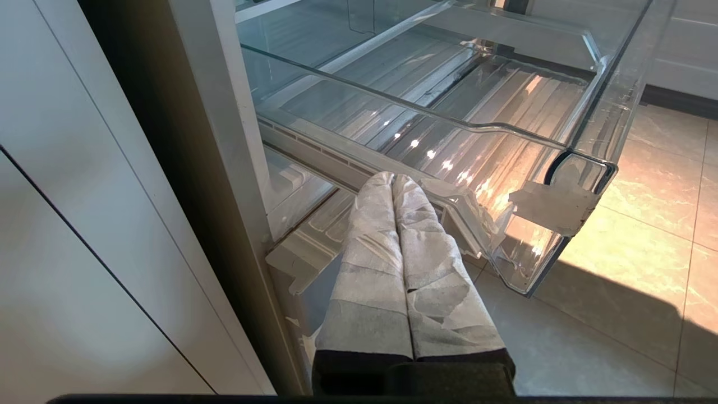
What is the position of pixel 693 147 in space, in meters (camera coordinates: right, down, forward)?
(1.697, -0.294, 1.832)

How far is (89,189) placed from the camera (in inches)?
9.23

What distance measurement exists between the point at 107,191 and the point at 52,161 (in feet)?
0.125

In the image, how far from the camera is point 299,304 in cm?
36.9

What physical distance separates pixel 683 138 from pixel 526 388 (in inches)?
67.65

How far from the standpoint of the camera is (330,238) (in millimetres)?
401

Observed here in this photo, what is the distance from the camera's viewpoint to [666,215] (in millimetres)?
1510

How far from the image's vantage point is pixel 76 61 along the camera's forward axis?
200 mm

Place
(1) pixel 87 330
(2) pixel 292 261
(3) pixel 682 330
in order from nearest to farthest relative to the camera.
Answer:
1. (1) pixel 87 330
2. (2) pixel 292 261
3. (3) pixel 682 330

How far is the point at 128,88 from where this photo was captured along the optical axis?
26.7cm

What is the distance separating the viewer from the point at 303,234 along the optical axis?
1.324 feet

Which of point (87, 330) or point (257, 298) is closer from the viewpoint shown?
point (87, 330)

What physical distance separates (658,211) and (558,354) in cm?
89.2

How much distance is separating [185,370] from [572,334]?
117.8 cm

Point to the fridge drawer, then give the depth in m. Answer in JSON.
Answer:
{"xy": [561, 163], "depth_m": 0.199}

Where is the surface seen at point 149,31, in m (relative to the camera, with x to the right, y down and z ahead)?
(-0.125, -0.106, 0.222)

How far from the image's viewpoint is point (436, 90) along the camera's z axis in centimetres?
58.4

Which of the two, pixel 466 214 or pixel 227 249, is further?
pixel 227 249
